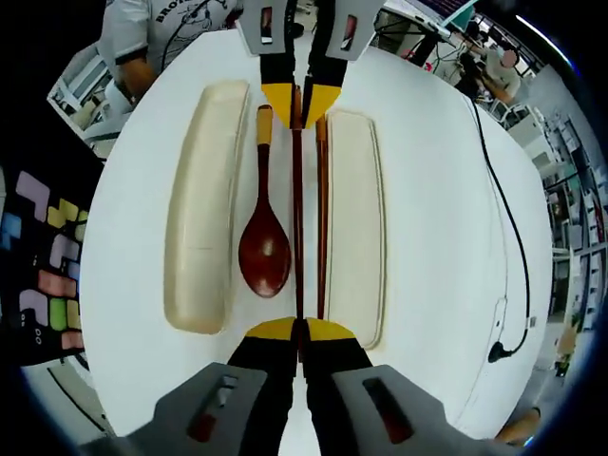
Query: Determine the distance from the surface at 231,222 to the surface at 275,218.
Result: 37 millimeters
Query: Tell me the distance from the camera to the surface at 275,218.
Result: 155 millimeters
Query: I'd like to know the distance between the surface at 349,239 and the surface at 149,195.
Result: 192 millimeters
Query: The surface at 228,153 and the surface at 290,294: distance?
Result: 135 millimeters
